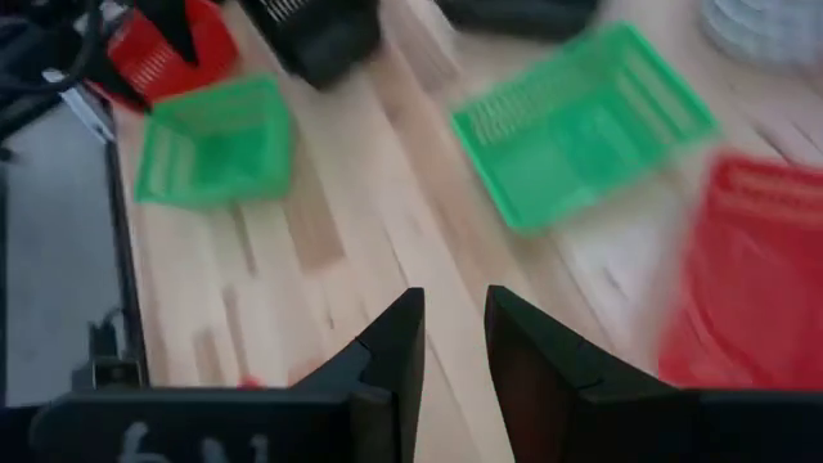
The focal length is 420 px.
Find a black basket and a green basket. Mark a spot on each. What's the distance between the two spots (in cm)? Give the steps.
Black basket: pixel (313, 26), depth ≈ 47.7 cm
Green basket: pixel (575, 126), depth ≈ 35.2 cm
Offset across the image ≈ 29.5 cm
Depth offset = 47.7 − 35.2 = 12.5 cm
Distance = √(offset across the image² + depth offset²) = √(29.5² + 12.5²) = 32.0 cm
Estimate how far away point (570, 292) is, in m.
0.32
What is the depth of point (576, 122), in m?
0.35
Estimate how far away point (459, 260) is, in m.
0.35
